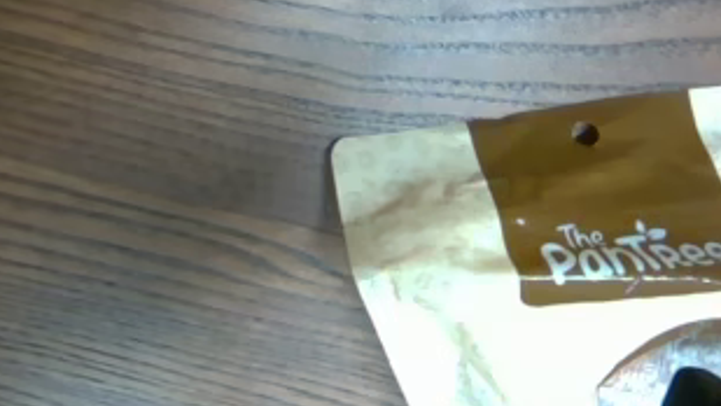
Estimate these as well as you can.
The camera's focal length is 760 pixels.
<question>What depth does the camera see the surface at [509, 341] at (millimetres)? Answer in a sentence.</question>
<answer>The surface at [509, 341] has a depth from the camera of 229 mm.</answer>
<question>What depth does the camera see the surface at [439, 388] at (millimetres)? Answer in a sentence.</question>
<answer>The surface at [439, 388] has a depth from the camera of 239 mm.</answer>
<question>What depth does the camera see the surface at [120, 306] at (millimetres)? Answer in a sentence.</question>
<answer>The surface at [120, 306] has a depth from the camera of 245 mm.</answer>
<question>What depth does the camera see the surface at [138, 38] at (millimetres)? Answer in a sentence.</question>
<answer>The surface at [138, 38] has a depth from the camera of 224 mm.</answer>
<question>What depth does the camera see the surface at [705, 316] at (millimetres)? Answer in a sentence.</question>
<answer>The surface at [705, 316] has a depth from the camera of 233 mm.</answer>
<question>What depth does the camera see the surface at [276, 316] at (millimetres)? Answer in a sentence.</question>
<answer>The surface at [276, 316] has a depth from the camera of 254 mm.</answer>
